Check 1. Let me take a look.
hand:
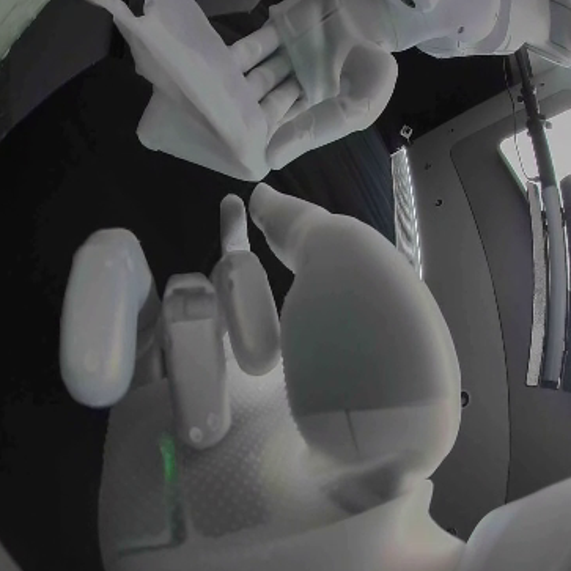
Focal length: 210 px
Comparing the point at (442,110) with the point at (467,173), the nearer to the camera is the point at (467,173).
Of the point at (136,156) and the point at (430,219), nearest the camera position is the point at (136,156).
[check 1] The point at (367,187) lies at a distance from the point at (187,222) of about 4.7 ft.
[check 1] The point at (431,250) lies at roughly 5.0 ft from the camera.
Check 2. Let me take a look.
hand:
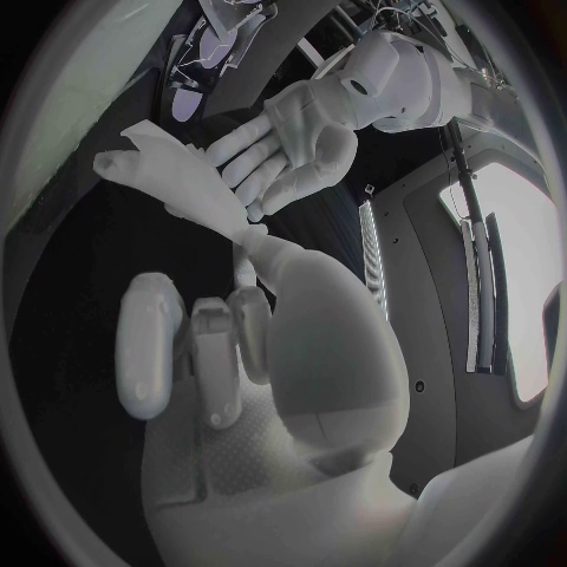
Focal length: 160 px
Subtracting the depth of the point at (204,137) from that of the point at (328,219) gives 2.7 ft.
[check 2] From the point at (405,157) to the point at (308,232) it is 6.8 ft.
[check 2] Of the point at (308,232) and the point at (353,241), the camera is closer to the point at (308,232).
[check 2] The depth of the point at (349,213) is 6.5 ft.
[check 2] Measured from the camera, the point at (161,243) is 1.4 ft away.
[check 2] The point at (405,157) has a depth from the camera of 5.3 ft.
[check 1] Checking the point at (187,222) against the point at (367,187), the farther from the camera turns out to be the point at (367,187).
